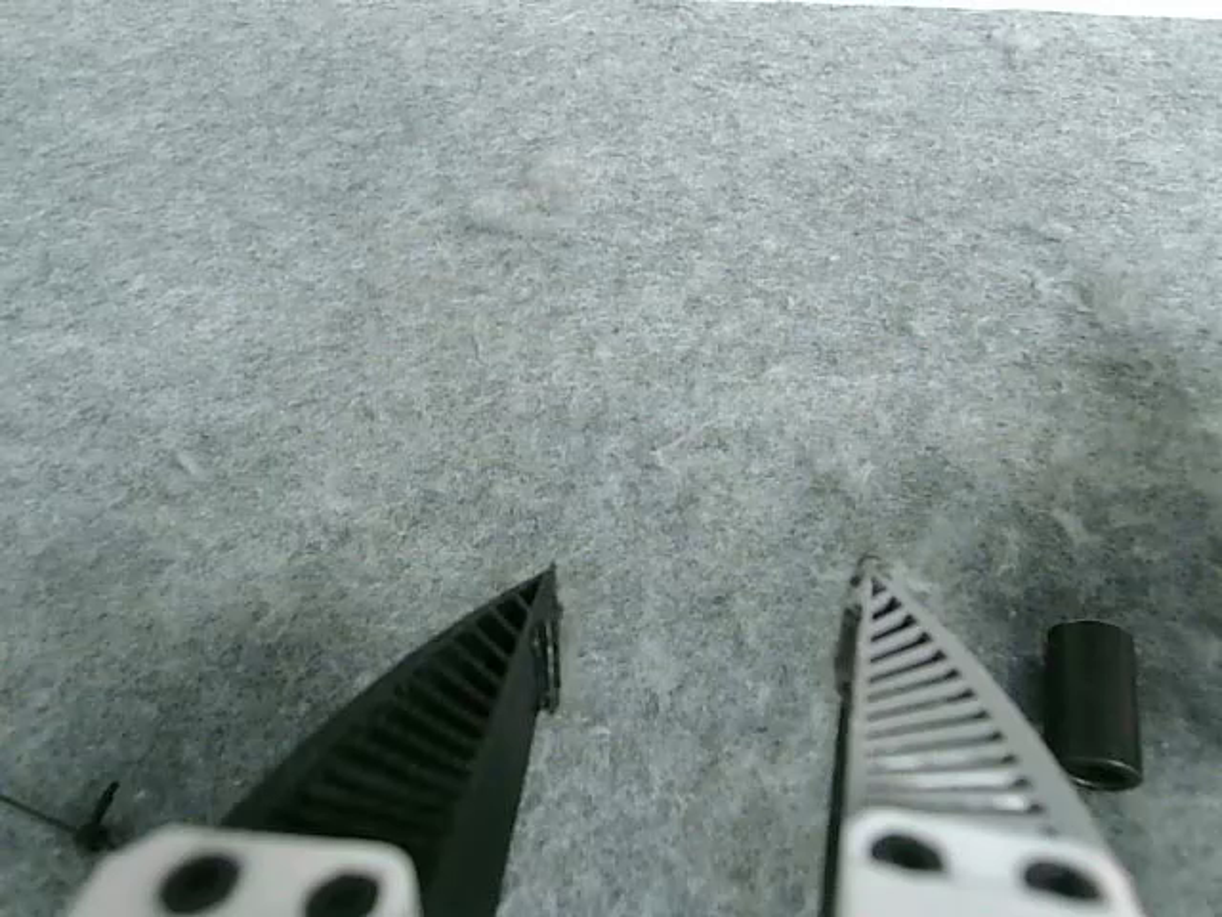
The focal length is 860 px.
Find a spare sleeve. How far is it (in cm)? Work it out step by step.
Location: (1093, 702)
Edges: (1087, 621), (1094, 787)
Apparent size = sqrt((1094 - 1087)^2 + (787 - 621)^2) = 166 px
Real size ≈ 3.5 cm
Depth = focal length * real size / apparent size = 860 * 3.5 / 166 = 18.1 cm
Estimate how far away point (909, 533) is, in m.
0.221
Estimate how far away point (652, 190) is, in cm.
30.7
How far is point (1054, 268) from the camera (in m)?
0.281
